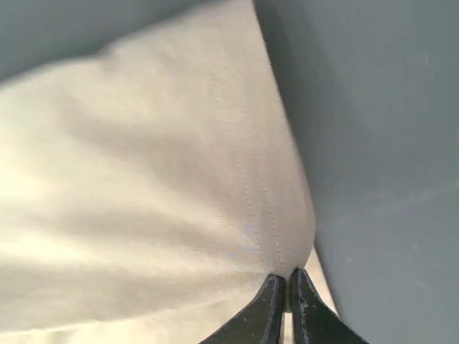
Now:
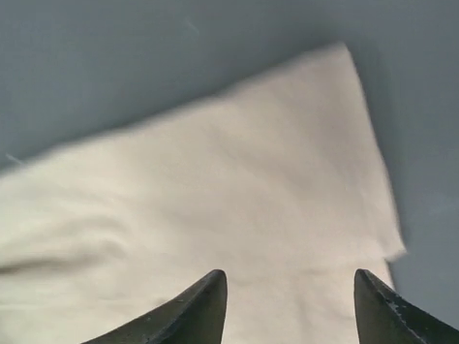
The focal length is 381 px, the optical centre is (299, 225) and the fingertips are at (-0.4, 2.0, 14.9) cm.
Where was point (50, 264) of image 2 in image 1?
out of view
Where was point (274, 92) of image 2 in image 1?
[151, 49]
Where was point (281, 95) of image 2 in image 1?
[159, 53]
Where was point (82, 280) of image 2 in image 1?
out of view
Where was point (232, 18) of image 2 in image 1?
out of view
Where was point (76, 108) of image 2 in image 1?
out of view
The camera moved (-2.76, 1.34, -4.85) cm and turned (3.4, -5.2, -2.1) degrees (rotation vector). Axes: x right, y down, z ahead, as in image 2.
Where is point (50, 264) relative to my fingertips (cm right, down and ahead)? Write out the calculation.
Match in image 1: out of view, so can't triangulate
Depth by eye ~ 30.4 cm
Right of the camera ~ -20.1 cm
Down from the camera ~ 3.1 cm
From the fingertips = (right, down, depth) - fingertips = (-20.1, 3.1, 30.4) - (-0.4, 2.0, 14.9) = (-19.7, 1.1, 15.5) cm
Between the fingers? no
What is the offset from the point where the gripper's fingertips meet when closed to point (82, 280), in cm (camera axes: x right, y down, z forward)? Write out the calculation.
Match in image 1: out of view, so can't triangulate
Depth by eye ~ 30.2 cm
Right of the camera ~ -17.4 cm
Down from the camera ~ 4.4 cm
From the fingertips = (right, down, depth) - fingertips = (-17.4, 4.4, 30.2) - (-0.4, 2.0, 14.9) = (-17.0, 2.4, 15.3) cm
Between the fingers? no
